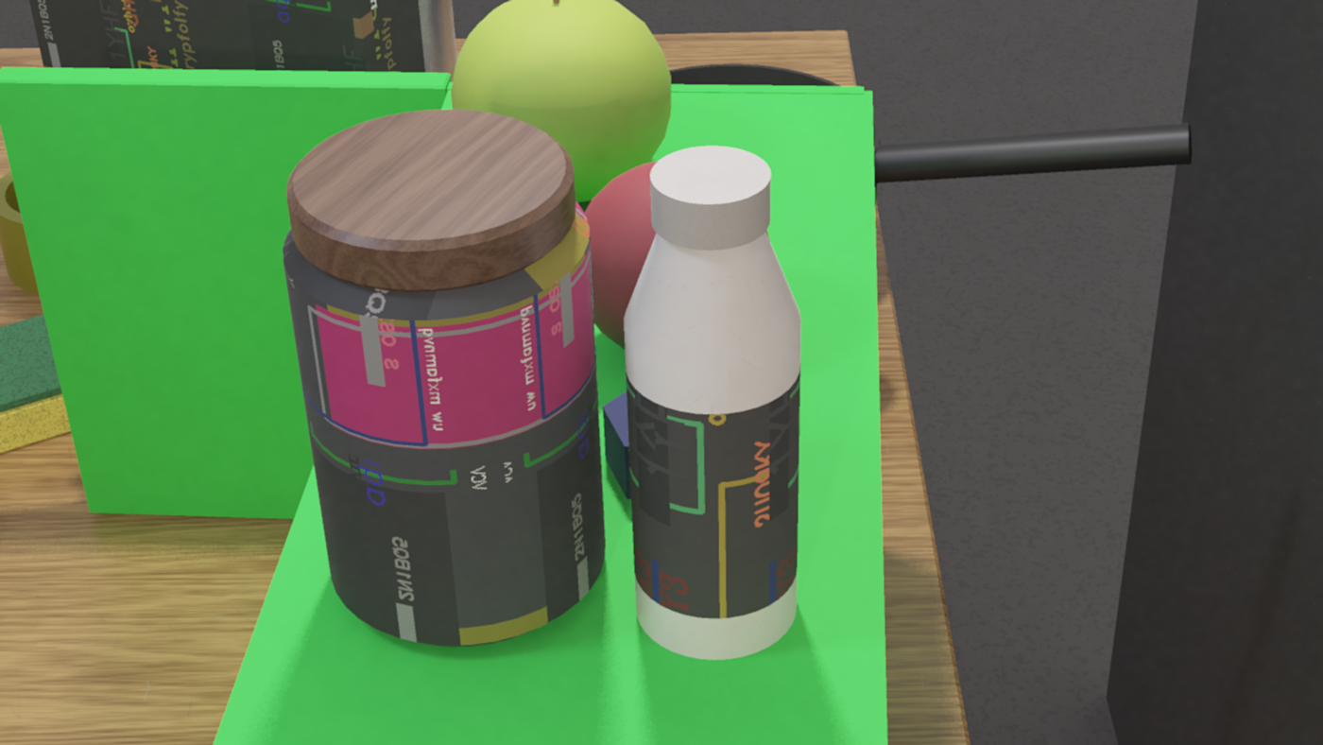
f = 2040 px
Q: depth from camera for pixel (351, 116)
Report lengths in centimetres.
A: 88.0
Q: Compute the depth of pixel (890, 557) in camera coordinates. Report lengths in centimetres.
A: 97.8
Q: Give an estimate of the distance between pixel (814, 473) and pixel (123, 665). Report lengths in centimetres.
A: 42.5
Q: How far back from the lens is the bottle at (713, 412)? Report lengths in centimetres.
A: 52.0
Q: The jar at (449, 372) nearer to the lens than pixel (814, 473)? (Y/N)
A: Y
